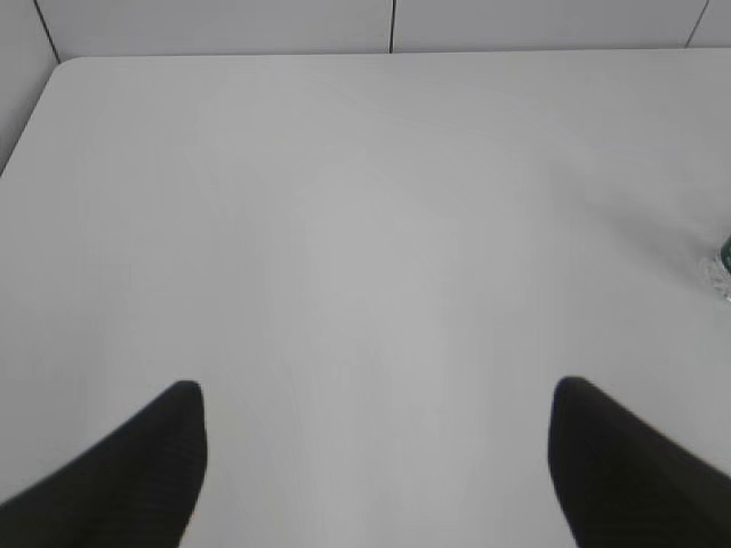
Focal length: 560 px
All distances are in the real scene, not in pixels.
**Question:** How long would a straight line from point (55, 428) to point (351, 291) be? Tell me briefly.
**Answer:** Looks like 22.6cm.

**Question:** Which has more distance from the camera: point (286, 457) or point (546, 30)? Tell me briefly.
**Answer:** Point (546, 30) is deeper.

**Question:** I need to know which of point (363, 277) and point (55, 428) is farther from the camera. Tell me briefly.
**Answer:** Point (363, 277) is the farther one.

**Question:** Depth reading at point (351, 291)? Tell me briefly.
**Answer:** The depth is 45.6cm.

